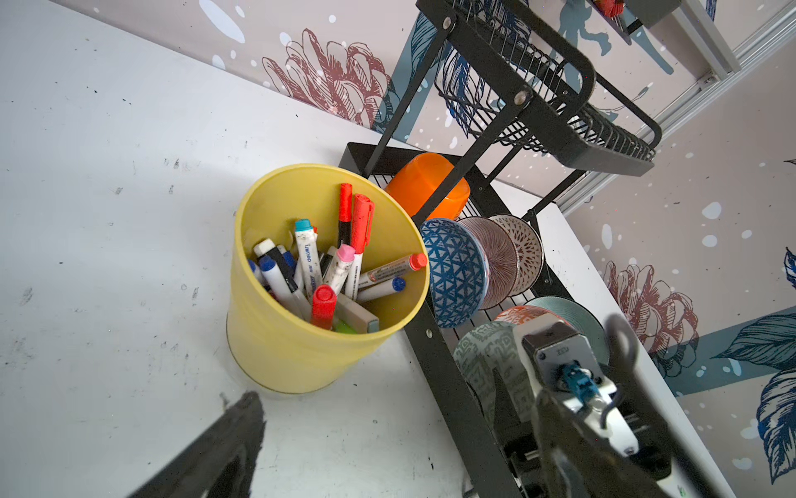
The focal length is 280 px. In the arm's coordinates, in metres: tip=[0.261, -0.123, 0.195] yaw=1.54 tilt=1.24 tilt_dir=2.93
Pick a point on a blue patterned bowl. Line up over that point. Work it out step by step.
Blue patterned bowl: pixel (457, 262)
Spot straight below the gripper: (280, 467)
Gap right in the picture ≈ 0.130 m
Gap up in the picture ≈ 0.171 m
Picture right, in the arm's axes = (cos(yaw), sin(yaw)) = (cos(1.54), sin(1.54)) = (0.031, 1.000)
Picture up, in the arm's axes = (-sin(yaw), cos(yaw)) = (-1.000, 0.031)
Move = gap right · picture right + gap up · picture up = 0.130 · (0.031, 1.000) + 0.171 · (-1.000, 0.031) = (-0.167, 0.135) m
Goal = tip + move = (0.261, -0.123) + (-0.167, 0.135) = (0.094, 0.012) m
Distance to move = √((-0.167)² + 0.135²) = 0.215 m
Lined up before moving (within 0.02 m)? 0.215 ≥ 0.02, so no
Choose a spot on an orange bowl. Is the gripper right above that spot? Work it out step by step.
Orange bowl: pixel (418, 179)
Spot straight below the gripper: (280, 467)
Gap right in the picture ≈ 0.081 m
Gap up in the picture ≈ 0.275 m
Picture right, in the arm's axes = (cos(yaw), sin(yaw)) = (cos(1.54), sin(1.54)) = (0.031, 1.000)
Picture up, in the arm's axes = (-sin(yaw), cos(yaw)) = (-1.000, 0.031)
Move = gap right · picture right + gap up · picture up = 0.081 · (0.031, 1.000) + 0.275 · (-1.000, 0.031) = (-0.272, 0.090) m
Goal = tip + move = (0.261, -0.123) + (-0.272, 0.090) = (-0.011, -0.033) m
Distance to move = √((-0.272)² + 0.090²) = 0.287 m
Lined up (within 0.02 m)? 0.287 ≥ 0.02, so no
